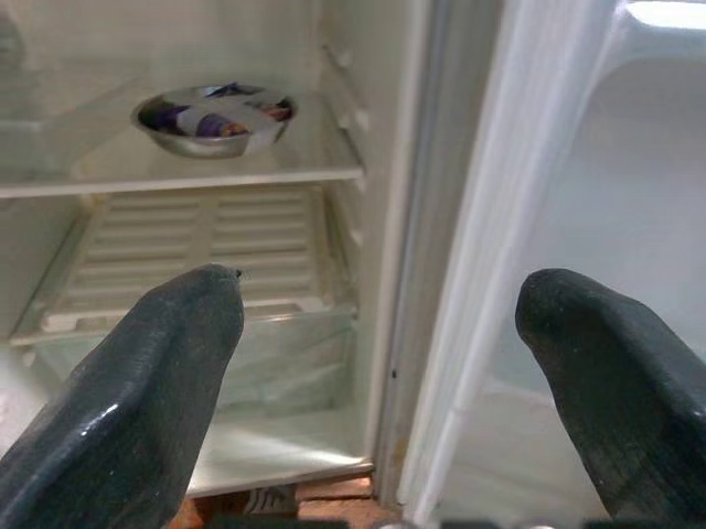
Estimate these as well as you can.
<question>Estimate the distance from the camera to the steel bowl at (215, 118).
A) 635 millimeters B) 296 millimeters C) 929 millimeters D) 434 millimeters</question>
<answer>D</answer>
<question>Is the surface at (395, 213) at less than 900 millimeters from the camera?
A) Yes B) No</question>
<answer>A</answer>
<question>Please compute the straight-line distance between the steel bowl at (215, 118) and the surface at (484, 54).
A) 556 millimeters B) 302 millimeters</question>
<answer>B</answer>
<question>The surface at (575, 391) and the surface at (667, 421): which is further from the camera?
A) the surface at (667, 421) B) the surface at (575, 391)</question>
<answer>B</answer>
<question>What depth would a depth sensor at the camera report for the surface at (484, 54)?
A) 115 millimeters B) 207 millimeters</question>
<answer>B</answer>
